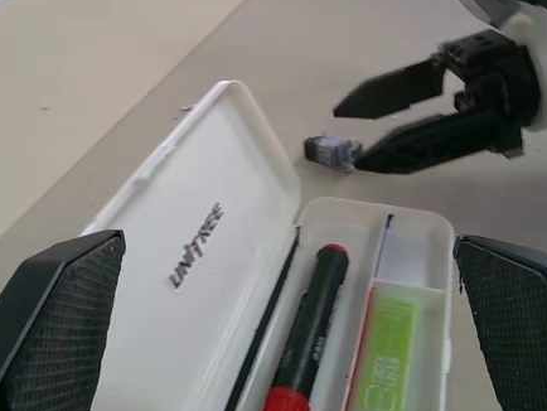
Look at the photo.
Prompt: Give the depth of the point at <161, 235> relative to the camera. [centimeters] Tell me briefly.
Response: The point at <161, 235> appears at a camera distance of 21.0cm.

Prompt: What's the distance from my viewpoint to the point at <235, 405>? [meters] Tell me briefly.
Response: The point at <235, 405> sits 0.222m from the camera.

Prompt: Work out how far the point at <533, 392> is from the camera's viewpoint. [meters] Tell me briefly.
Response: The camera sees the point at <533, 392> at a depth of 0.075m.

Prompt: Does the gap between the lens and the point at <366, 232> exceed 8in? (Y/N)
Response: Y

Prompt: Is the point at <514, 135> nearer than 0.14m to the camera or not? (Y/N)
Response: N

